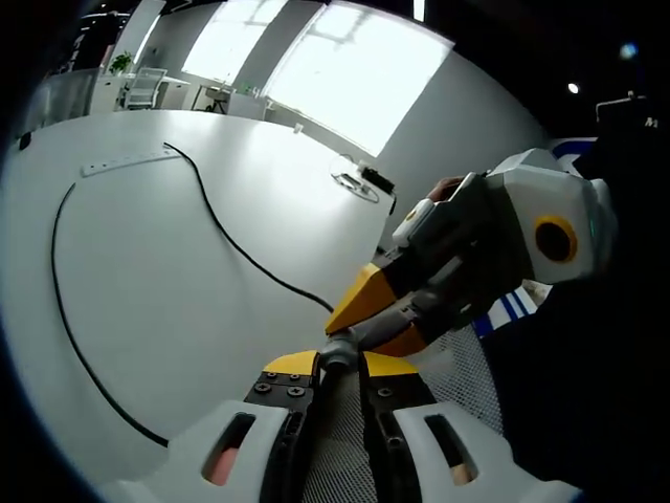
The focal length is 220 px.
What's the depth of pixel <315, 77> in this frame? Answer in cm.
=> Close to 204.1 cm.
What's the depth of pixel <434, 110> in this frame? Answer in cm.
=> Close to 177.1 cm.
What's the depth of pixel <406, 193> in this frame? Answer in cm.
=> Close to 221.6 cm.
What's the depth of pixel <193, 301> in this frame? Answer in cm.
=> Close to 22.2 cm.
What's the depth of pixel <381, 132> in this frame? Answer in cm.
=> Close to 211.4 cm.
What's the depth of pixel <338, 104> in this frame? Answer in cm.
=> Close to 212.2 cm.
